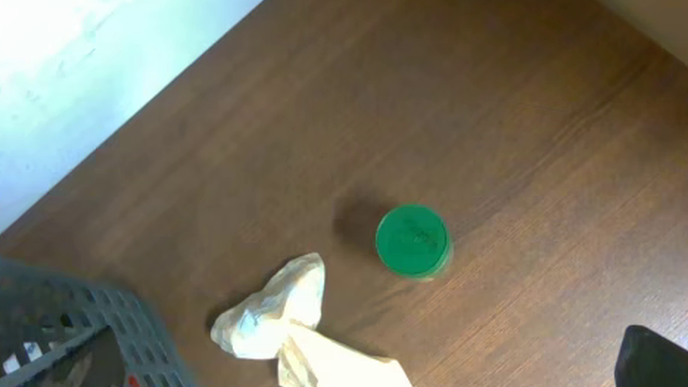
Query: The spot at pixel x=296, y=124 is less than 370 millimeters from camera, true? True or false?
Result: false
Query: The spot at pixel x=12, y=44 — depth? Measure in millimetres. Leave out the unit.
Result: 492
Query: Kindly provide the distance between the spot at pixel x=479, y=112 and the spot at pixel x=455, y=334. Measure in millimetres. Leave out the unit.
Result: 243
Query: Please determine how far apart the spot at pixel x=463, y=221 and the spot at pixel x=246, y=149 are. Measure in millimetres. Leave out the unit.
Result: 279
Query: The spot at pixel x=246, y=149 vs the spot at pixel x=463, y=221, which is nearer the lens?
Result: spot at pixel x=463, y=221
